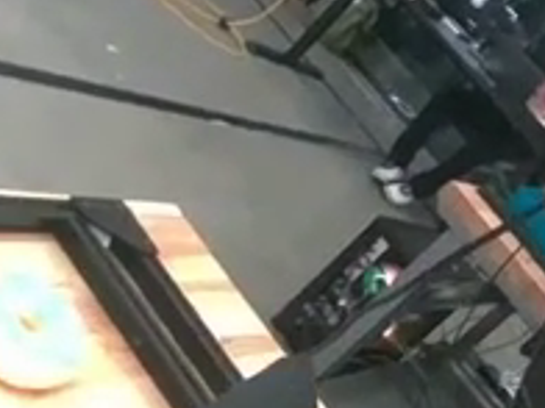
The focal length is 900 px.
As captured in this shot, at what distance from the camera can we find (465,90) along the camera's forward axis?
14.974ft

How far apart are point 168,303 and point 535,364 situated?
1.031ft

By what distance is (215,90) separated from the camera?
13.894ft

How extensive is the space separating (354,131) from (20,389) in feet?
15.434

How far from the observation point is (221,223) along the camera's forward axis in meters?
3.280

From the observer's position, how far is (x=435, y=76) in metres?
4.639

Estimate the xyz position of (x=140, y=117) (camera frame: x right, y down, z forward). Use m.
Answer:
(-0.466, -0.314, 3.464)

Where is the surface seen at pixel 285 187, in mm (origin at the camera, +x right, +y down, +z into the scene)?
(69, -70, 3981)

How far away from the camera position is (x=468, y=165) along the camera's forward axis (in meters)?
4.533

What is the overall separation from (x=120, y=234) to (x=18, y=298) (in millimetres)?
147

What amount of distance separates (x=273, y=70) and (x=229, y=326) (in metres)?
4.385

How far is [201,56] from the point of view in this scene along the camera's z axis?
4.469m

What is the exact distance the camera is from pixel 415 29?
4688 mm

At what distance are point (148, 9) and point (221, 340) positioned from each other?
3760mm

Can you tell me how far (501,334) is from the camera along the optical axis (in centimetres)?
316.2

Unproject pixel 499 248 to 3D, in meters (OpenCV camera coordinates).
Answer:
(0.517, 0.101, 2.000)

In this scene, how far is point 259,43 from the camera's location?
5058 millimetres
